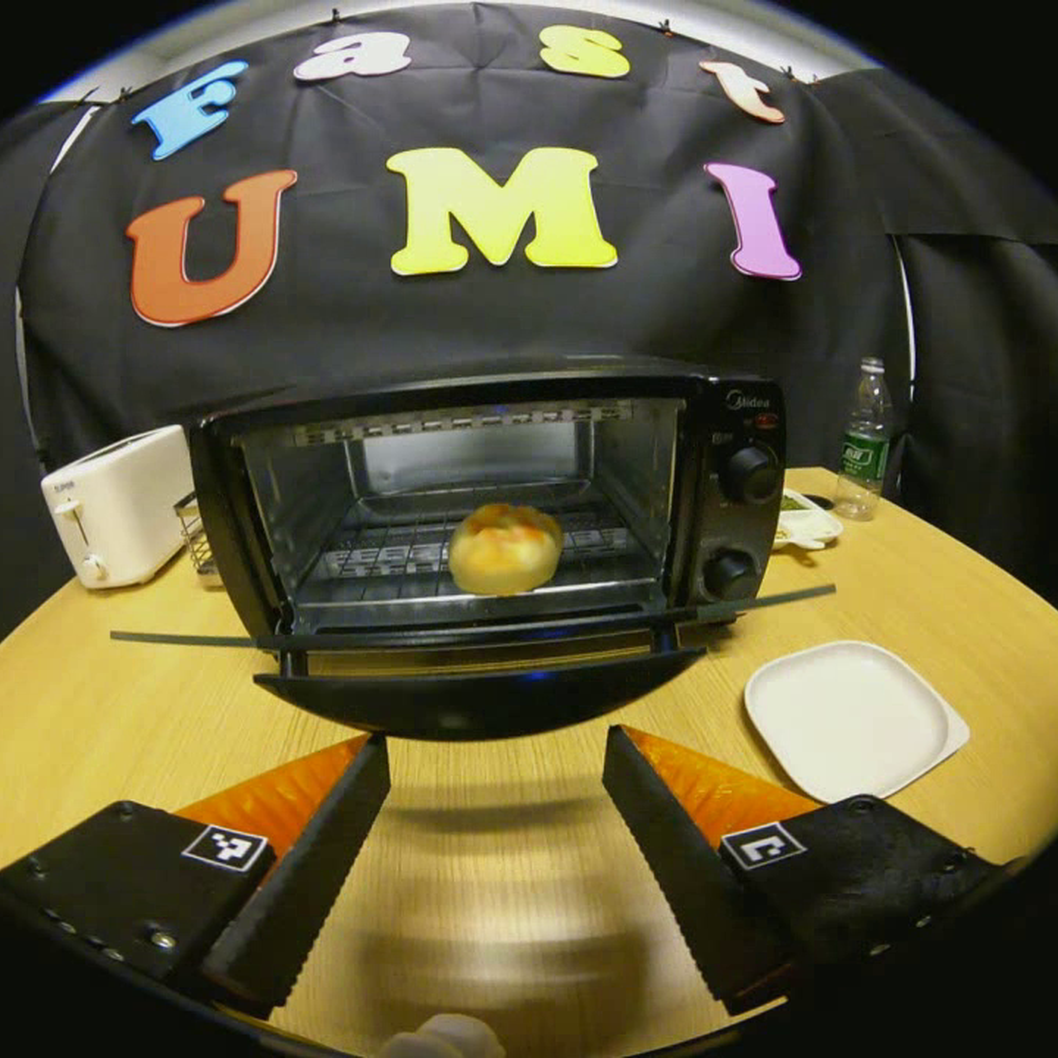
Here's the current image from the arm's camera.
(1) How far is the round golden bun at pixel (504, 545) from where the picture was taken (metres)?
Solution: around 0.250 metres
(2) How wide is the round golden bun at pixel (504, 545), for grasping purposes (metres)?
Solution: around 0.061 metres
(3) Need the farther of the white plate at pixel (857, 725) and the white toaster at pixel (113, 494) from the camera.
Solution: the white toaster
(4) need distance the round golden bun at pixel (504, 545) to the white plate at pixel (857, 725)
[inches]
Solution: around 9.7 inches
